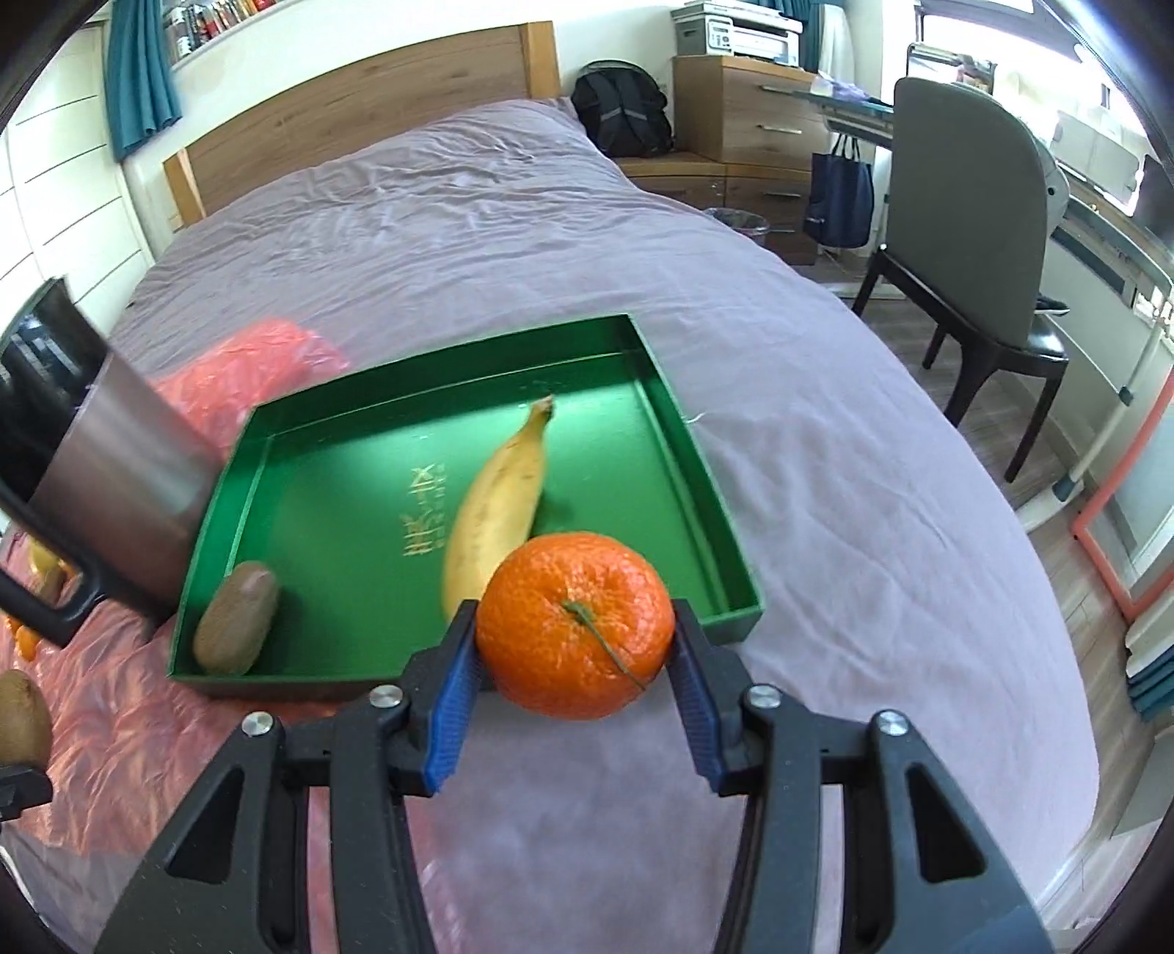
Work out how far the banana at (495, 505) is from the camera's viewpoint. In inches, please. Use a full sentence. The distance between the lens and the banana at (495, 505) is 8.1 inches.
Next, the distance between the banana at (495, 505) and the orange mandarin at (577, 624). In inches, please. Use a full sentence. The Euclidean distance from the banana at (495, 505) to the orange mandarin at (577, 624) measures 4.8 inches.
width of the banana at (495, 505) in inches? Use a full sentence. To grasp the banana at (495, 505), the gripper must open about 1.4 inches.
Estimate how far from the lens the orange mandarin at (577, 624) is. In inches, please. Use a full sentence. The orange mandarin at (577, 624) lies at roughly 3.6 inches from the camera.
